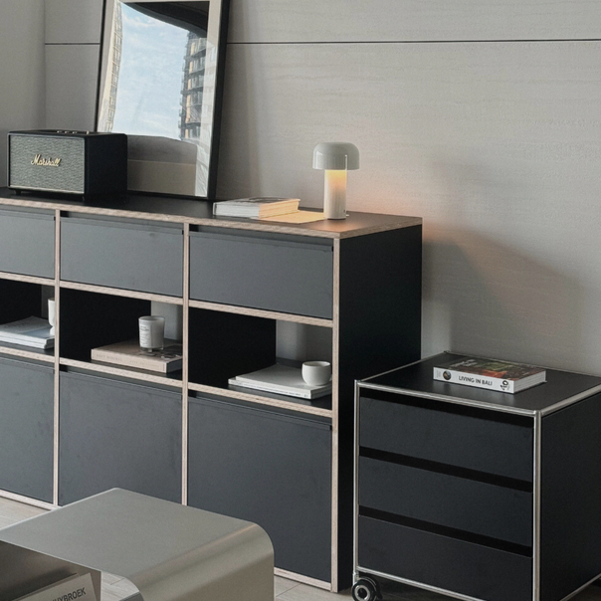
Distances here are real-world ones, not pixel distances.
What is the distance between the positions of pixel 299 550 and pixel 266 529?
0.12 m

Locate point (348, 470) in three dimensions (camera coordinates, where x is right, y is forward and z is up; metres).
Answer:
(0.14, 3.06, -0.48)

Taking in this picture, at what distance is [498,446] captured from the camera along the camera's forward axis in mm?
2744

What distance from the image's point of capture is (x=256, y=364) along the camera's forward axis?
345 centimetres

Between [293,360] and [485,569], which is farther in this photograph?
[293,360]

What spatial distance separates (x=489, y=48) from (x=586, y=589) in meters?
1.58

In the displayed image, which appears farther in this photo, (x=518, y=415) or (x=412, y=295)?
(x=412, y=295)

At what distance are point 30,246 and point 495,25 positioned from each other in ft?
5.43

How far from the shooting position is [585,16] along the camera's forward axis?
296 centimetres

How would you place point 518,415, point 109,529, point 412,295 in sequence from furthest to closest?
point 412,295 → point 518,415 → point 109,529

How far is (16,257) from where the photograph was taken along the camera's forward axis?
363cm

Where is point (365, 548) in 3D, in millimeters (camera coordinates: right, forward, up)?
(180, 2996, -685)

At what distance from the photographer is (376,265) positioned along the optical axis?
3081 mm

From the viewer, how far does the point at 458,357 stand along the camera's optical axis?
3.20m

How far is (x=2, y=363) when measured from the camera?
371 centimetres

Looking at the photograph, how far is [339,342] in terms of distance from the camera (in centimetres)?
297

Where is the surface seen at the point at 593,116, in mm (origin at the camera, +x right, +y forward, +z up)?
(805, 2982, 505)

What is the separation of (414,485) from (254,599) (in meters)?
0.76

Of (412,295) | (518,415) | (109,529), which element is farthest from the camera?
(412,295)

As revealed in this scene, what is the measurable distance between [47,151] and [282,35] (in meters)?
0.89

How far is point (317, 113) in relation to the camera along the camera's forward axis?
3.45 m

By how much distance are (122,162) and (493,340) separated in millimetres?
1432

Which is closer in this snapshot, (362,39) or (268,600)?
(268,600)
